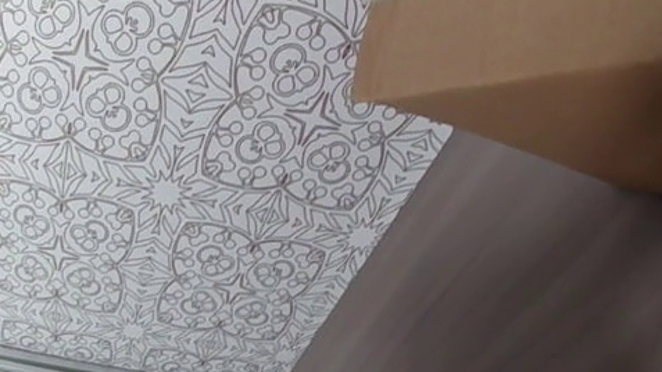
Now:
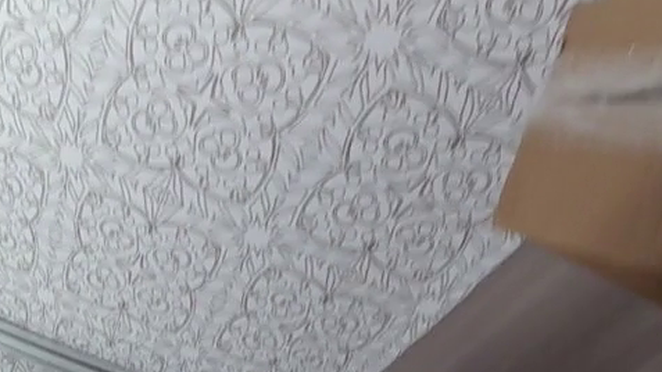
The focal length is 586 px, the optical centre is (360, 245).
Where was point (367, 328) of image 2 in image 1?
[303, 270]
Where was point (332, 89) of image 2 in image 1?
[204, 18]
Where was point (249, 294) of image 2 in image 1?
[174, 257]
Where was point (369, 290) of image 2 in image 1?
[295, 229]
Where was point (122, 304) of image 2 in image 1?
[55, 293]
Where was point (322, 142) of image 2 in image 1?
[206, 77]
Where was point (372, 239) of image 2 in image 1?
[283, 172]
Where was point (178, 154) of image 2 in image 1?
[68, 122]
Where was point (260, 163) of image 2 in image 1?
[149, 113]
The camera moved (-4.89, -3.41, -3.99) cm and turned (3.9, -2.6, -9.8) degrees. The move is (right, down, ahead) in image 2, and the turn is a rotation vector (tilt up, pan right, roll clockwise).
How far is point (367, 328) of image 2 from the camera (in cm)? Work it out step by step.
In image 1: (303, 270)
Lens distortion: small
Without the rotation = (303, 270) rotated by (-3.9, 2.6, 9.8) degrees = (323, 302)
Shift in x = 323 - 367 = -44 px
Pixels from centre = 323 - 360 = -37 px
Depth = (focal length * move right - pixels from centre * move ahead) / shift = (586 * (-4.89) - (-37) * (-3.99)) / (-44) = (-2865.54 - 147.63) / (-44) = -3013.17 / (-44) = 68.5 cm
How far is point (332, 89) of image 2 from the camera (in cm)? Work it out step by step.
In image 1: (204, 18)
Lens distortion: too large to triangulate
Estimated depth: about 46.4 cm
